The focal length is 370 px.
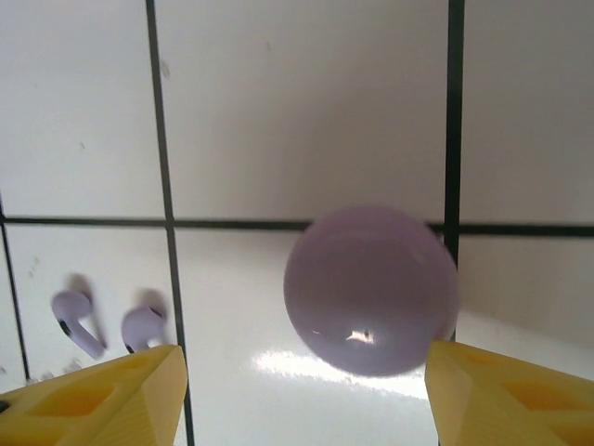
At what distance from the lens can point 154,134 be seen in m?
0.136

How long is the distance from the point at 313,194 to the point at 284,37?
50 millimetres

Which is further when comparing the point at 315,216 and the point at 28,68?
the point at 28,68

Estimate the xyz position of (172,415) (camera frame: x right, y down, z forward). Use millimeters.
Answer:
(-29, 44, 85)

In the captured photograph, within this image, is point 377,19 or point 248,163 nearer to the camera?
point 377,19

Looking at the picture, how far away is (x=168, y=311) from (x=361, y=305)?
7.9 centimetres

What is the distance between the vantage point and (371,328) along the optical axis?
11.6 centimetres

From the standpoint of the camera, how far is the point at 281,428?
0.450 ft

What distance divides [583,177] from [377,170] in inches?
2.06

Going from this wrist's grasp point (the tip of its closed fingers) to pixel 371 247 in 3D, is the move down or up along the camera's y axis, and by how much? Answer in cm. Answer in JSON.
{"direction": "up", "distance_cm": 2.8}

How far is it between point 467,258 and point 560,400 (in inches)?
1.78

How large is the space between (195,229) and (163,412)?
2.74 inches

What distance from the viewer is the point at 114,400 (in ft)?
0.210

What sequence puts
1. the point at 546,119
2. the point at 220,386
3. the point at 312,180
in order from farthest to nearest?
the point at 220,386
the point at 312,180
the point at 546,119

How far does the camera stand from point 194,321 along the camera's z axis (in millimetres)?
143

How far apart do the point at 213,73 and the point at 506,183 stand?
9.7 centimetres

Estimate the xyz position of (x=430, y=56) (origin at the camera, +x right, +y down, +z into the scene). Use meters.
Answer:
(0.037, -0.047, 0.100)

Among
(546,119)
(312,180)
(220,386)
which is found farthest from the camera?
(220,386)

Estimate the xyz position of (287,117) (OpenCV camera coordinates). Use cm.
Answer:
(-0.3, -3.5, 11.8)

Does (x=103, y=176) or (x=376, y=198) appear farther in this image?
(x=103, y=176)

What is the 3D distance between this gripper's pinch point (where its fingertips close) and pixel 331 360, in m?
0.033

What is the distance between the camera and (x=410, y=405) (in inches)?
4.64

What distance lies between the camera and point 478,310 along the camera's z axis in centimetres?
10.7

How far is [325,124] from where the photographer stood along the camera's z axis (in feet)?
0.373

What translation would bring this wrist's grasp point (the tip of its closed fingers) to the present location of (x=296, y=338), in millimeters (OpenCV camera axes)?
(-2, 5, 36)

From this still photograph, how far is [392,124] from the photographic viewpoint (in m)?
0.107

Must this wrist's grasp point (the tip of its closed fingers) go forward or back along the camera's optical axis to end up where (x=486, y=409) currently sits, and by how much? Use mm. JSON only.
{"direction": "back", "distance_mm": 29}
